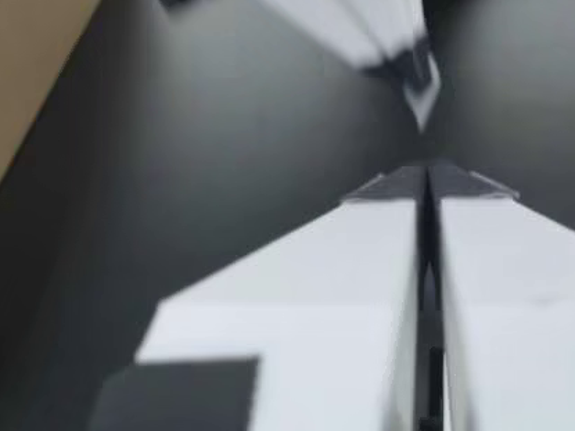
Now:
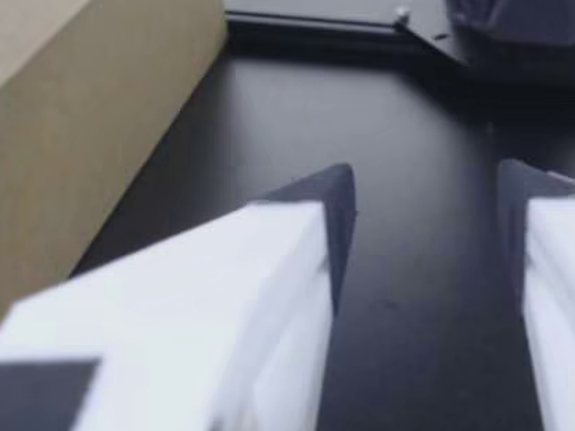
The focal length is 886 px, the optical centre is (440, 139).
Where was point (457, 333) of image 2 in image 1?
[378, 139]
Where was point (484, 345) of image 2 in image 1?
[401, 145]
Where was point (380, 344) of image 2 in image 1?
[316, 152]
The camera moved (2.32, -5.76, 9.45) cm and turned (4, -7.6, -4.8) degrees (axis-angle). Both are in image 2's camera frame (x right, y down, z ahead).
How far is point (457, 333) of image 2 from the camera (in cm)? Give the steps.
In image 1: (378, 139)
Lens distortion: small
Corrected for the turn = (378, 139) rotated by (-4, 7.6, 4.8) degrees = (493, 201)
Shift in y = 201 - 333 = -132 px
Pixels from centre = 201 - 139 = 62 px
Depth = (focal length · move down - pixels from centre · move ahead) / shift = (886 · (-5.76) - 62 · 9.45) / (-132) = (-5103.36 - 585.9) / (-132) = -5689.26 / (-132) = 43.1 cm
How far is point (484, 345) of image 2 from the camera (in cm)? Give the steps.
In image 1: (401, 145)
Lens distortion: small
Corrected for the turn = (401, 145) rotated by (-4, 7.6, 4.8) degrees = (516, 209)
Shift in y = 209 - 345 = -136 px
Pixels from centre = 209 - 139 = 70 px
Depth = (focal length · move down - pixels from centre · move ahead) / shift = (886 · (-5.76) - 70 · 9.45) / (-136) = (-5103.36 - 661.5) / (-136) = -5764.86 / (-136) = 42.4 cm
